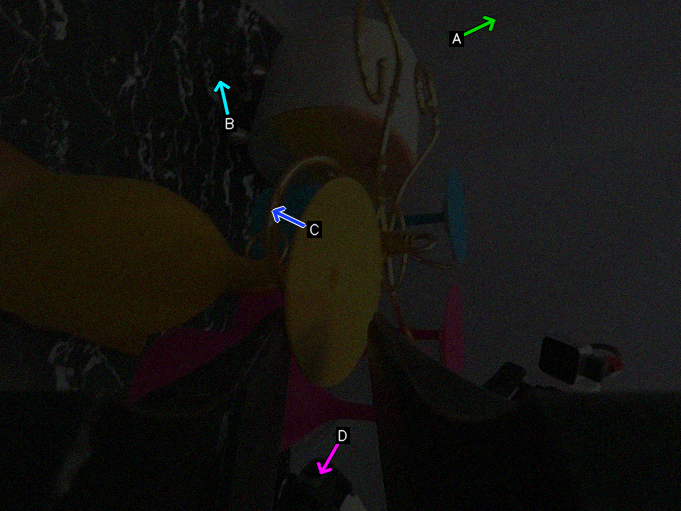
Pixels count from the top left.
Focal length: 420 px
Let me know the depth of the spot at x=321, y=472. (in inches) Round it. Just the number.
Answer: 24
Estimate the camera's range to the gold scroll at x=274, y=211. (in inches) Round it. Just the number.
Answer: 5
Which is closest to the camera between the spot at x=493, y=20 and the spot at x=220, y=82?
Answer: spot at x=220, y=82
